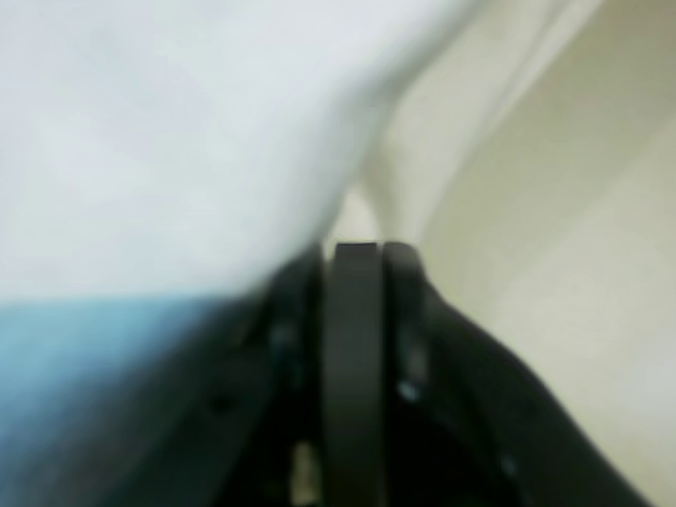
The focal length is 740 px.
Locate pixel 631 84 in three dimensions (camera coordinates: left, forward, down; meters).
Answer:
(-0.054, 0.135, -0.031)

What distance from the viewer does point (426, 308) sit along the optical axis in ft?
0.317

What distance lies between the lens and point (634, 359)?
0.131 meters

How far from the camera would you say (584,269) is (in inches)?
5.22

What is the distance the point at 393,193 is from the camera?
5.04 inches

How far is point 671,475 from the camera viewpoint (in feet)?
0.423

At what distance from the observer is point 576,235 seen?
0.437 feet

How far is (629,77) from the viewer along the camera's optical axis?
0.135 m

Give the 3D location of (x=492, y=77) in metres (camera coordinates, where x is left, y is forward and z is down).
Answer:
(-0.027, 0.129, -0.030)

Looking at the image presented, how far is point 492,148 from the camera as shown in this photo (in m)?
0.132

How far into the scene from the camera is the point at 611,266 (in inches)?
5.22
